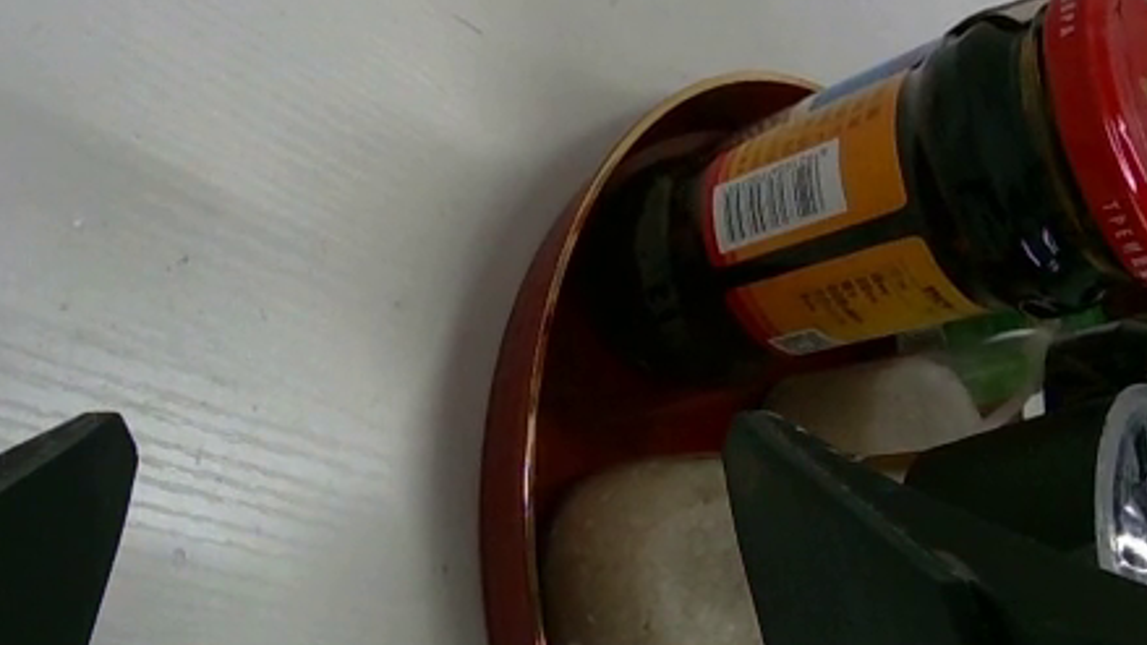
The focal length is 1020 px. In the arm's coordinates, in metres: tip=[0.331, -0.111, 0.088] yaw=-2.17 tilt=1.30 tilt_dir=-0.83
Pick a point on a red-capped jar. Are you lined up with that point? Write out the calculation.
Red-capped jar: pixel (1030, 165)
Spot straight below the gripper: (194, 501)
Error right in the picture ≈ 0.105 m
Error up in the picture ≈ 0.059 m
Picture right, in the arm's axes = (cos(yaw), sin(yaw)) = (cos(-2.17), sin(-2.17)) = (-0.564, -0.826)
Picture up, in the arm's axes = (-sin(yaw), cos(yaw)) = (0.826, -0.564)
Move = error right × picture right + error up × picture up = 0.105 × (-0.564, -0.826) + 0.059 × (0.826, -0.564) = (-0.010, -0.120) m
Goal = tip + move = (0.331, -0.111) + (-0.010, -0.120) = (0.321, -0.231) m
Distance to move = √((-0.010)² + (-0.120)²) = 0.120 m
Lined up (within 0.02 m)? 0.120 ≥ 0.02, so no
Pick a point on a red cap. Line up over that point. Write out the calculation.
Red cap: pixel (1135, 131)
Spot straight below the gripper: (194, 501)
Error right in the picture ≈ 0.115 m
Error up in the picture ≈ 0.063 m
Picture right, in the arm's axes = (cos(yaw), sin(yaw)) = (cos(-2.17), sin(-2.17)) = (-0.564, -0.826)
Picture up, in the arm's axes = (-sin(yaw), cos(yaw)) = (0.826, -0.564)
Move = error right × picture right + error up × picture up = 0.115 × (-0.564, -0.826) + 0.063 × (0.826, -0.564) = (-0.013, -0.131) m
Goal = tip + move = (0.331, -0.111) + (-0.013, -0.131) = (0.318, -0.242) m
Distance to move = √((-0.013)² + (-0.131)²) = 0.132 m
Lined up to begin with (within 0.02 m)? 0.132 ≥ 0.02, so no
